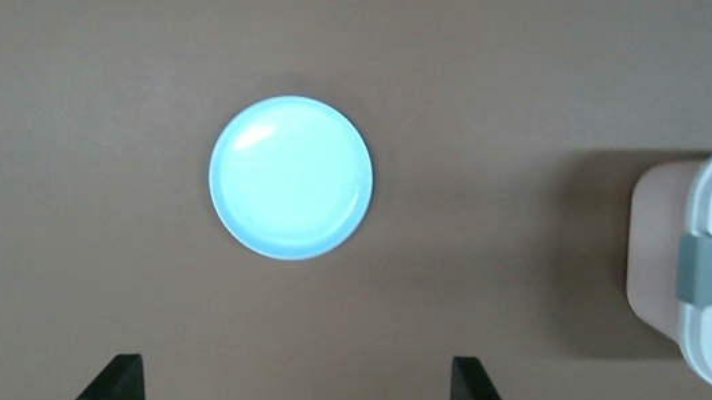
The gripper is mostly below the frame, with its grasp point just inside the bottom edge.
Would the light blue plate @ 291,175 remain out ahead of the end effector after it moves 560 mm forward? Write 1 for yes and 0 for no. 0
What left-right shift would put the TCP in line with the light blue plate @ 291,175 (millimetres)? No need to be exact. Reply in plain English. I need to move sideways to line up with the light blue plate @ 291,175, and the move is 35 mm to the left.
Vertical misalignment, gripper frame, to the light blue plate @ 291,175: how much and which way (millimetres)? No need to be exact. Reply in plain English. In the tool frame, the up-or-down offset from the tool line to the light blue plate @ 291,175 is 39 mm up.
